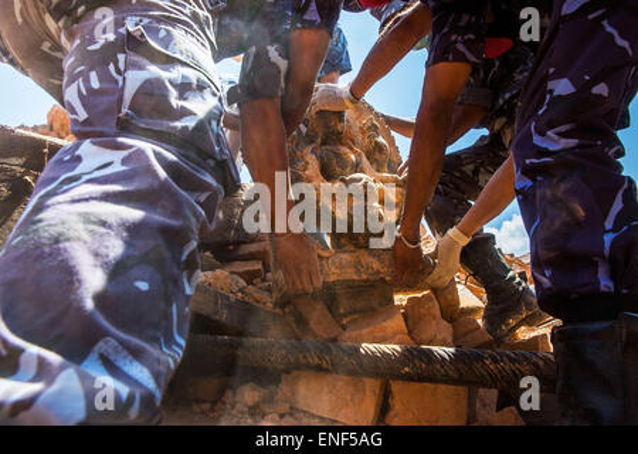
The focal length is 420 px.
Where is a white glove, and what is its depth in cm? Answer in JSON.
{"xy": [447, 258], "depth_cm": 126.1}
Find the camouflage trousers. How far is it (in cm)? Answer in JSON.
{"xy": [464, 182], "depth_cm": 153.0}
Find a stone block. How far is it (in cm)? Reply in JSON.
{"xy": [333, 396], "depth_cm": 91.9}
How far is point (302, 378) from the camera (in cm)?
94.9
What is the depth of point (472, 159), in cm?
153.2
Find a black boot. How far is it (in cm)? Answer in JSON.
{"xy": [501, 290], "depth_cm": 134.9}
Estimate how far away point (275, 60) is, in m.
0.99
